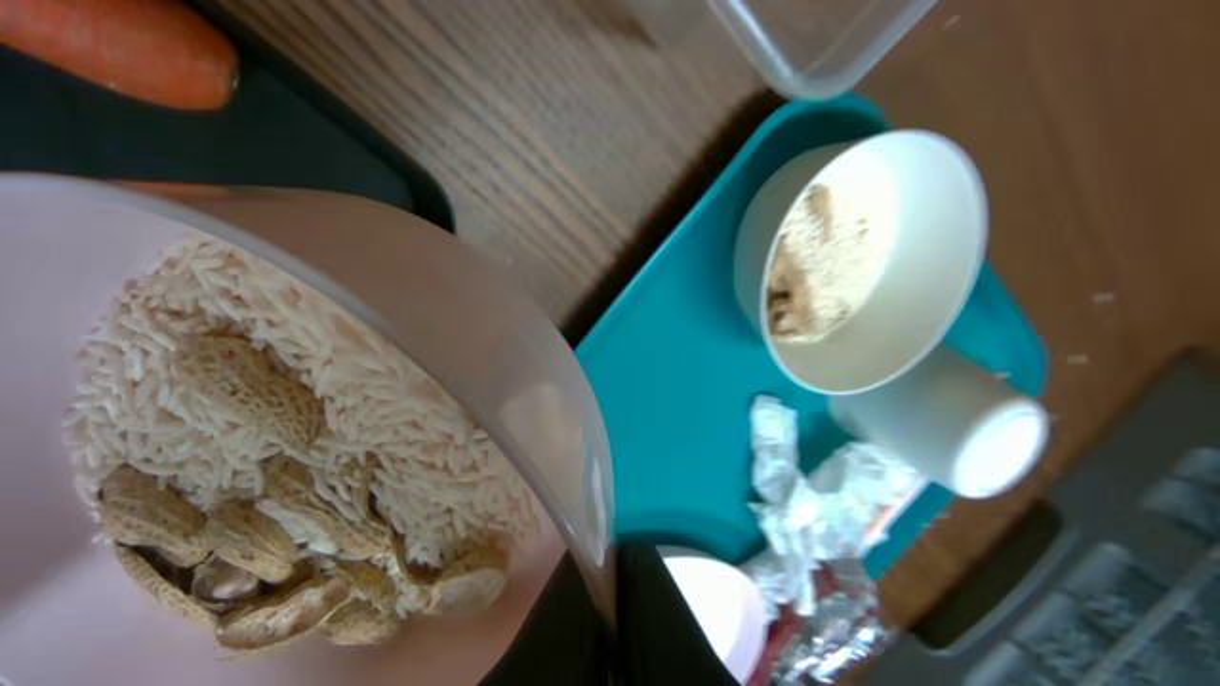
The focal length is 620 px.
is the white bowl at (x=904, y=168) over 3 inches wide
(yes/no)
Yes

